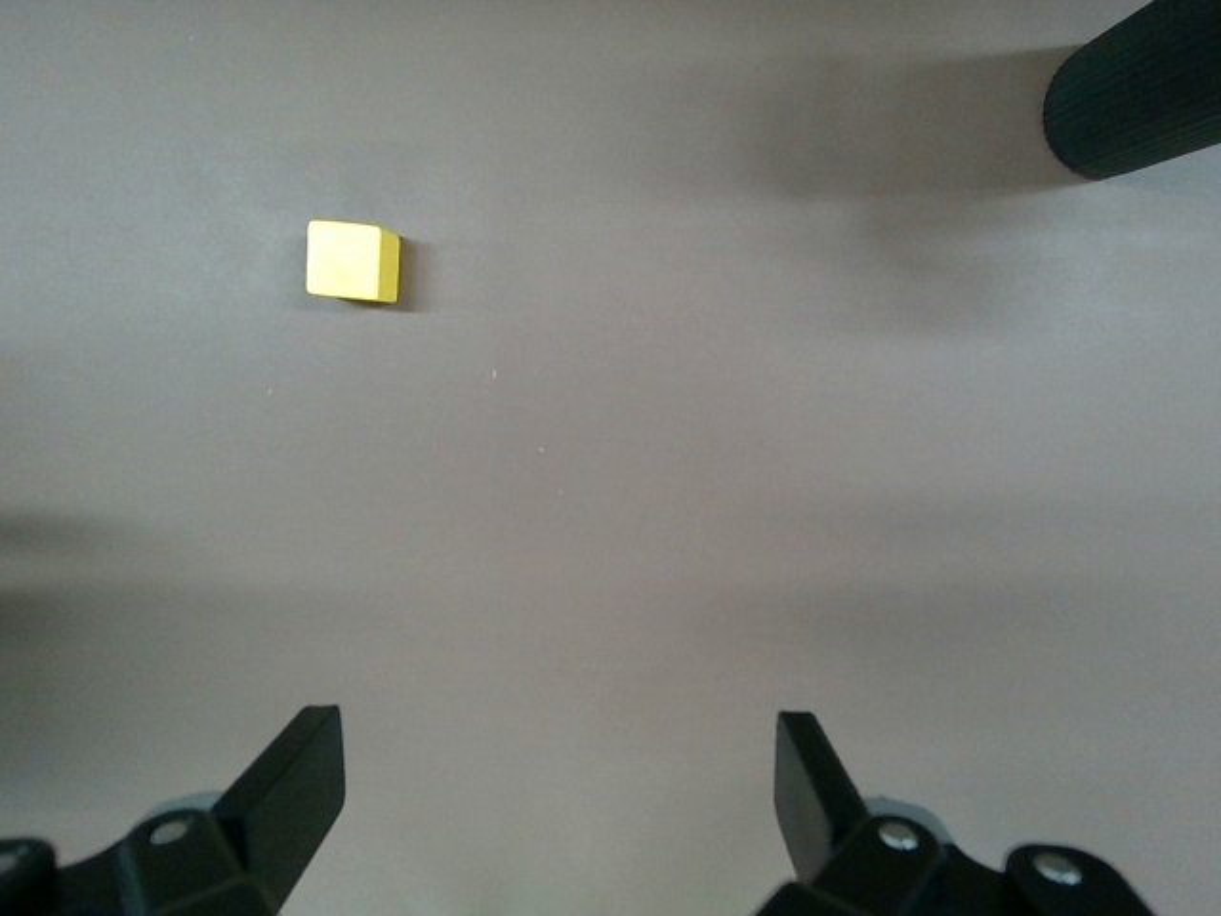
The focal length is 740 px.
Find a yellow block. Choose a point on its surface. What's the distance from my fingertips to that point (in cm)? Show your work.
Where the fingertips would meet: pixel (566, 729), depth ≈ 16.4 cm
Yellow block: pixel (350, 256), depth ≈ 49.6 cm
Forward = object depth − fingertip depth = 49.6 − 16.4 = 33.2 cm
Right of the fingertips ≈ -16.8 cm
Down from the fingertips ≈ -19.8 cm
Distance = √(forward² + right² + down²) = √(33.2² + (-16.8)² + (-19.8)²) = 42.1 cm
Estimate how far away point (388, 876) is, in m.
0.637
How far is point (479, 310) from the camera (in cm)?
55.5
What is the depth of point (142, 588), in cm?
59.2
